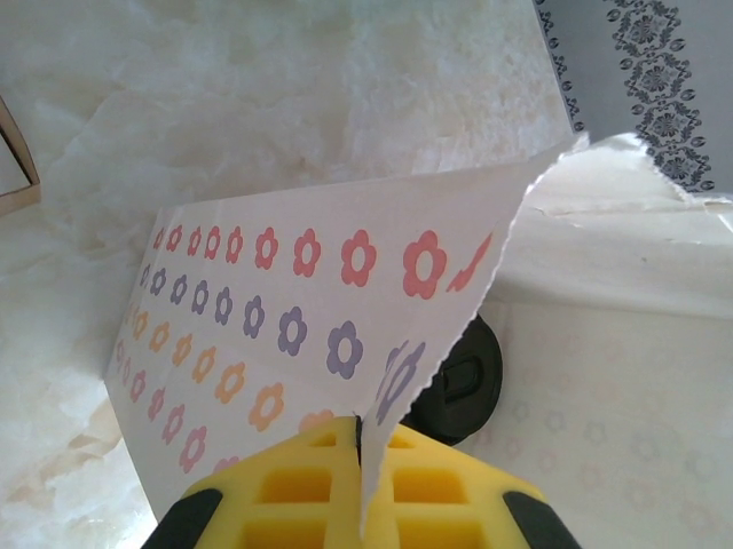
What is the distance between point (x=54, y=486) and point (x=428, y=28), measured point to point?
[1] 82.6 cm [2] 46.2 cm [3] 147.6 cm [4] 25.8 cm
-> [2]
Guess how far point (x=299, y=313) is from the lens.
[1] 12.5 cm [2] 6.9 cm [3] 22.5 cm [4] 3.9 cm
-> [1]
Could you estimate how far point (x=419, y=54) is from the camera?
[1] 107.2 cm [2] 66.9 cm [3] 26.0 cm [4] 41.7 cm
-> [4]
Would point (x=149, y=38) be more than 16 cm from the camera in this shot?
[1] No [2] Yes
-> [2]
